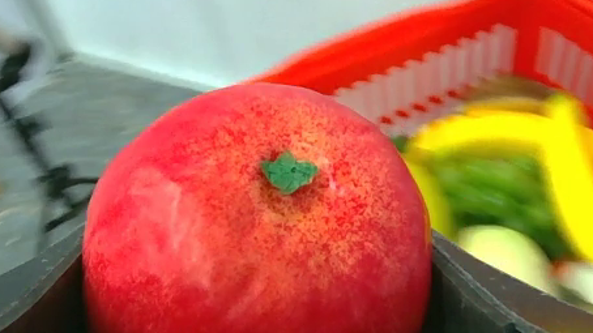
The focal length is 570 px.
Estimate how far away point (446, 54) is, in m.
0.455
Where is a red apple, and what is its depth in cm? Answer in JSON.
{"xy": [255, 255], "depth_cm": 9.1}
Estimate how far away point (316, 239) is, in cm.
9.4
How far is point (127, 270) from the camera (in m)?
0.094
